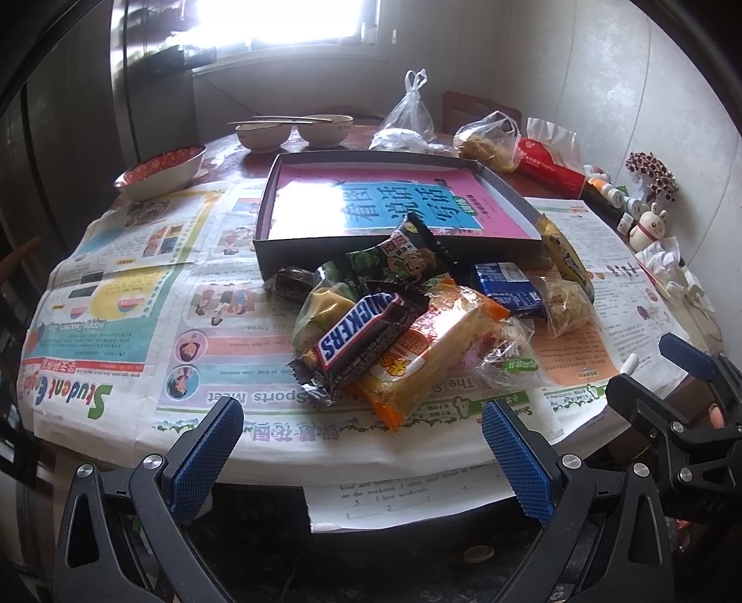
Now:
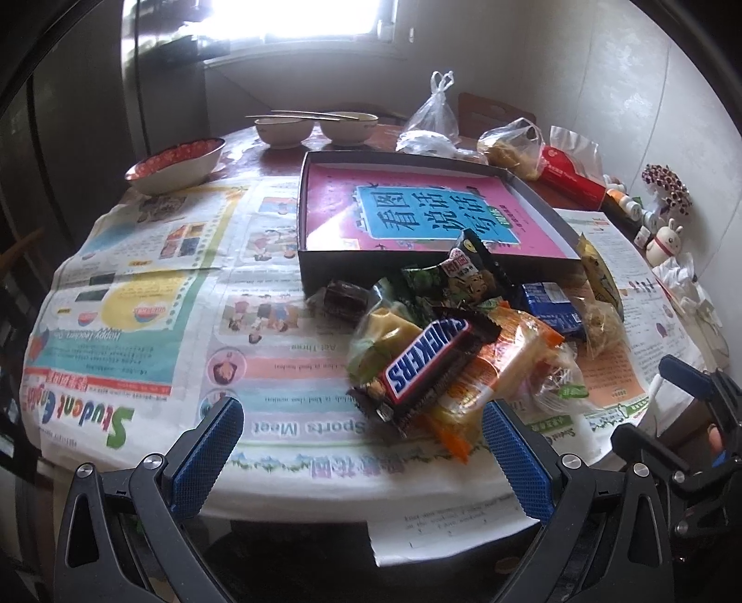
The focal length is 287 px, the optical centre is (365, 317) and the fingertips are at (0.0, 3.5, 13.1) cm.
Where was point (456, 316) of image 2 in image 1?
[387, 290]
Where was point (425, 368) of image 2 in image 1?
[353, 337]
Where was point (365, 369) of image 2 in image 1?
[309, 344]
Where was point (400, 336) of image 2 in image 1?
[336, 311]
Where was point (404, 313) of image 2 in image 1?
[345, 292]
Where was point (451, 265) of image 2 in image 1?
[390, 245]
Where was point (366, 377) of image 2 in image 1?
[306, 350]
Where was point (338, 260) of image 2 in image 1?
[290, 248]
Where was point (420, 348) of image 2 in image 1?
[351, 320]
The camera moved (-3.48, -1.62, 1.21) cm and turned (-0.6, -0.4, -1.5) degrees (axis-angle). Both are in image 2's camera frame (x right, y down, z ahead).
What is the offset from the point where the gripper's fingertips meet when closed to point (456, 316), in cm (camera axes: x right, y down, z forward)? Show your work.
Match in image 1: (387, 290)
Lens distortion: small
Without the rotation = (387, 290) rotated by (0.6, 0.4, 1.5) degrees = (390, 288)
Parallax in x = 390 - 456 = -66 px
Pixels from centre = 390 - 365 = 25 px
Depth = (focal length * move right - pixels from centre * move ahead) / parallax = (287 * (-3.48) - 25 * 1.21) / (-66) = (-998.76 - 30.25) / (-66) = -1029.01 / (-66) = 15.6 cm
Right of the camera ~ 5.1 cm
Down from the camera ~ -0.1 cm
Offset = (right, down, depth) - fingertips = (5.1, -0.1, 15.6) - (0.0, 3.5, 13.1) = (5.1, -3.6, 2.5) cm
Between the fingers? no
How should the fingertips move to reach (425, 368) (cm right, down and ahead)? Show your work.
Match in image 1: (353, 337)
Lens distortion: small
Without the rotation = (353, 337) rotated by (0.6, 0.4, 1.5) degrees = (355, 334)
Parallax in x = 355 - 425 = -70 px
Pixels from centre = 355 - 365 = -10 px
Depth = (focal length * move right - pixels from centre * move ahead) / parallax = (287 * (-3.48) - (-10) * 1.21) / (-70) = (-998.76 - (-12.1)) / (-70) = -986.66 / (-70) = 14.1 cm
Right of the camera = (x - centre x) * depth / focal length = (425 - 365) * 14.1 / 287 = 2.9 cm
Down from the camera = (y - centre y) * depth / focal length = (368 - 317) * 14.1 / 287 = 2.5 cm
Offset = (right, down, depth) - fingertips = (2.9, 2.5, 14.1) - (0.0, 3.5, 13.1) = (2.9, -1.0, 1.0) cm
Between the fingers? maybe
